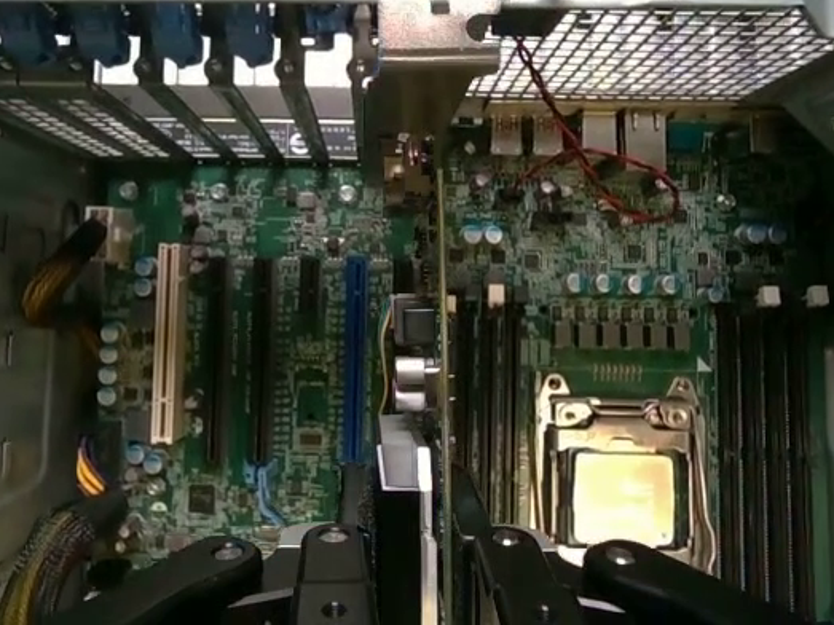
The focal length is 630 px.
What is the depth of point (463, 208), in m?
0.283
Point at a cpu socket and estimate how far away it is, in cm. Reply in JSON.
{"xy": [621, 461], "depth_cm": 26.6}
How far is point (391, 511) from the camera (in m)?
0.112
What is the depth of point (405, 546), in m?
0.111
